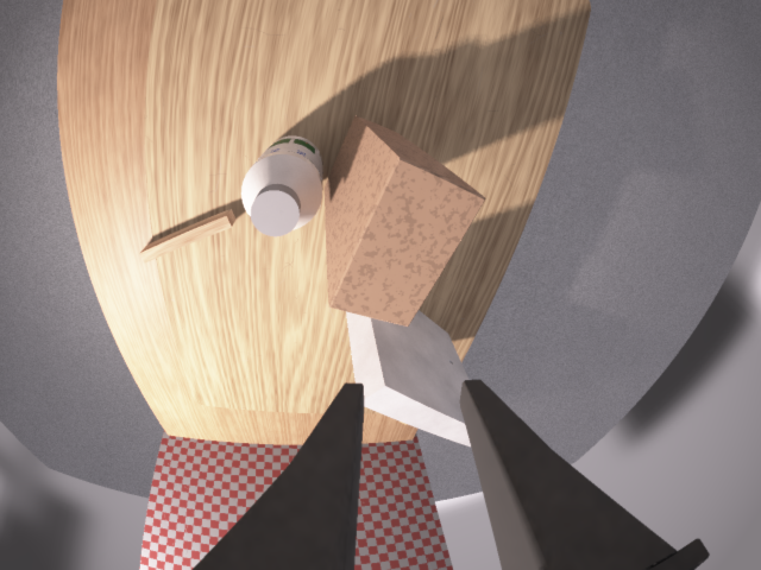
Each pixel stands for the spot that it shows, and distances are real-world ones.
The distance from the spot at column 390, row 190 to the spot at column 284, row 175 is 100 mm.
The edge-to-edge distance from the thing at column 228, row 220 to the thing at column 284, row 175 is 46 mm.
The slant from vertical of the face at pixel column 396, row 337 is 0°.
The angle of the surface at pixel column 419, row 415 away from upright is 90°.
